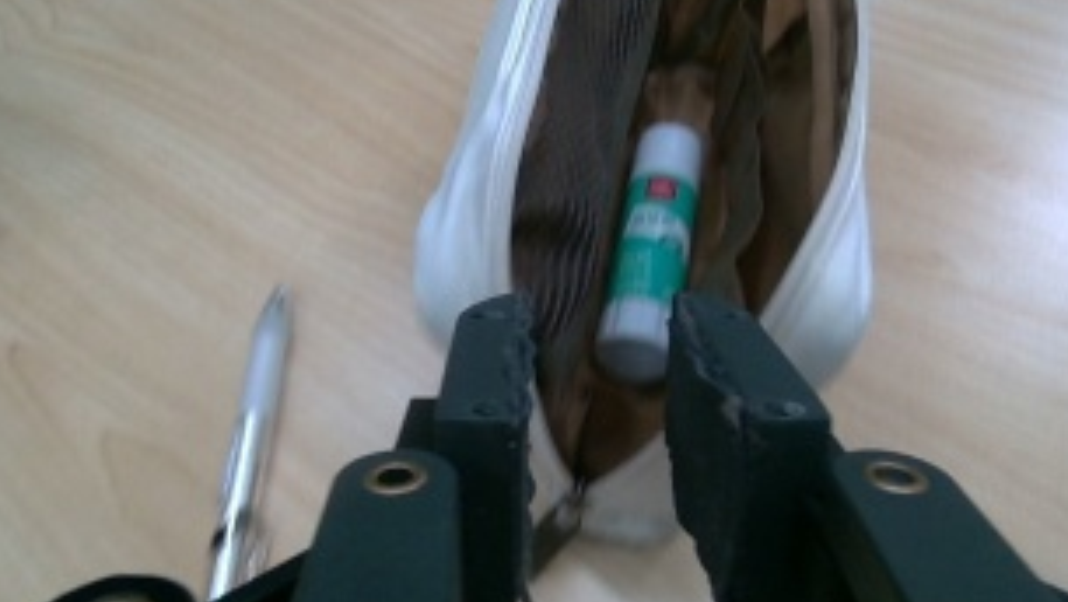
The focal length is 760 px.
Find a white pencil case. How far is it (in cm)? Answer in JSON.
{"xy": [569, 78], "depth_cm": 20.8}
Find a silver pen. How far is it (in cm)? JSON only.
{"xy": [236, 547], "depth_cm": 21.0}
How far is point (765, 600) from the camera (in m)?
0.080
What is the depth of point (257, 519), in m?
0.220
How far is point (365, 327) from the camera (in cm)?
26.3
